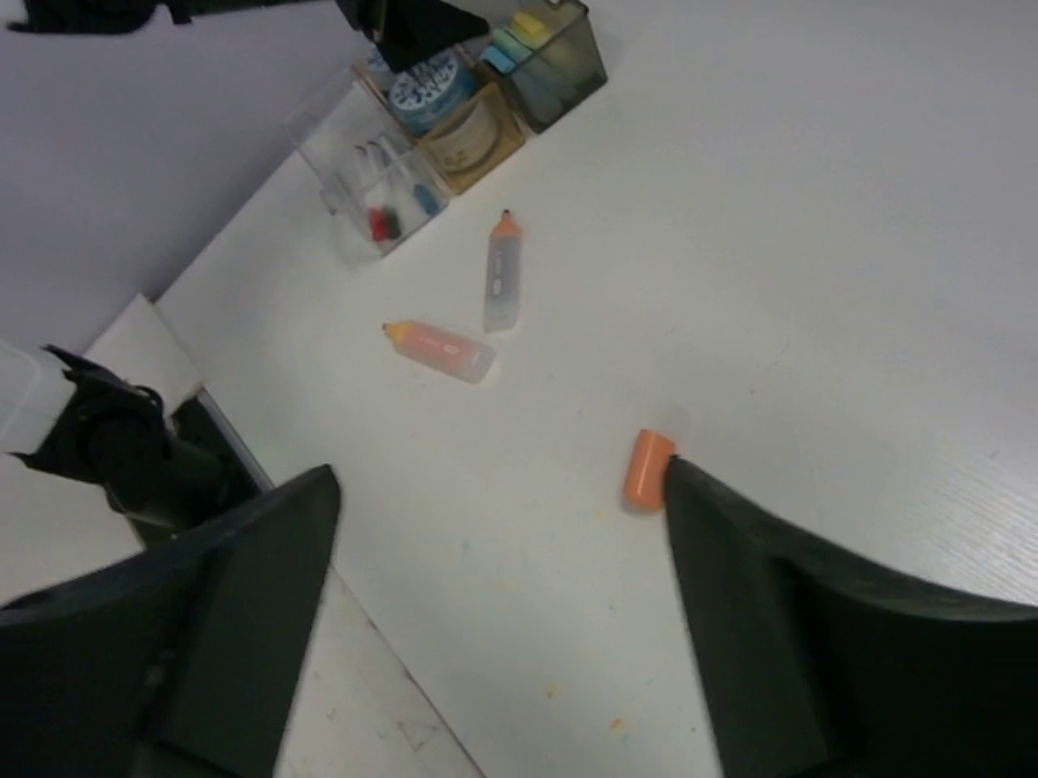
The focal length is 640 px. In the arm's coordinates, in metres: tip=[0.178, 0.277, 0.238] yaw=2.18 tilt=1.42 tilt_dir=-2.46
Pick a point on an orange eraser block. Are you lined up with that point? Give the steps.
Orange eraser block: at (654, 449)
Spot straight below the gripper: (689, 631)
Gap right in the image ≈ -0.003 m
Gap up in the image ≈ 0.092 m
Image right, in the arm's axes = (cos(yaw), sin(yaw)) = (cos(2.18), sin(2.18)) = (-0.572, 0.820)
Image up, in the arm's axes = (-sin(yaw), cos(yaw)) = (-0.820, -0.572)
Move = gap right × image right + gap up × image up = -0.003 × (-0.572, 0.820) + 0.092 × (-0.820, -0.572) = (-0.074, -0.055) m
Goal = tip + move = (0.178, 0.277) + (-0.074, -0.055) = (0.104, 0.222) m
Length of the move = √((-0.074)² + (-0.055)²) = 0.092 m
Lined up (within 0.02 m)? 0.092 ≥ 0.02, so no
